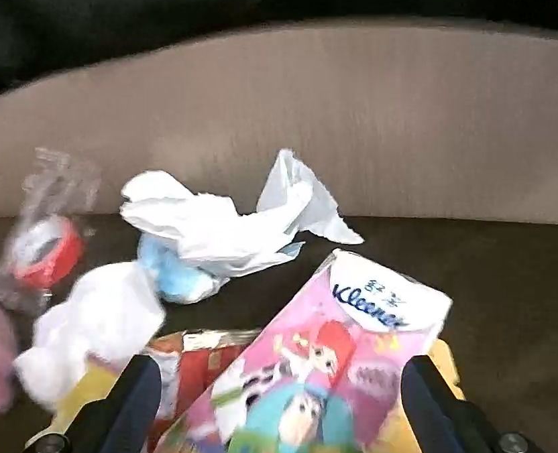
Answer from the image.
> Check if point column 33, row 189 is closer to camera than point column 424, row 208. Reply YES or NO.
NO.
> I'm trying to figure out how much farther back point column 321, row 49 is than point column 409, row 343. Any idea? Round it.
It's 0.03 meters deeper.
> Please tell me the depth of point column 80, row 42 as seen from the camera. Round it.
The depth is 0.17 meters.
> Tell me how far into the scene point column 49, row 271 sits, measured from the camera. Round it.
I'd say 0.21 meters.
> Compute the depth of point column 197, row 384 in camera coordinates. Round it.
Roughly 0.15 meters from the viewpoint.
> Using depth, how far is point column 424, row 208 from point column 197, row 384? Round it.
Approximately 0.14 meters.
